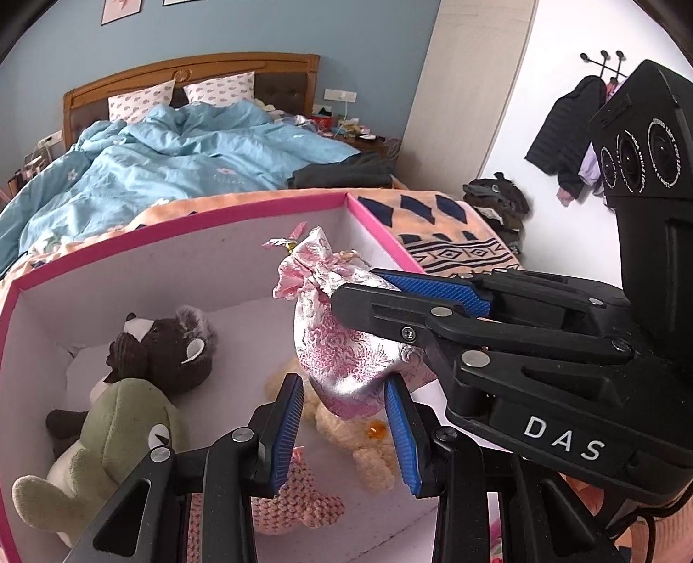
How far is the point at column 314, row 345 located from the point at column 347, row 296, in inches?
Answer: 1.0 in
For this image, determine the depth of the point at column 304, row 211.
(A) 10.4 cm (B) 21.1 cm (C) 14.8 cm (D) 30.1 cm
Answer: B
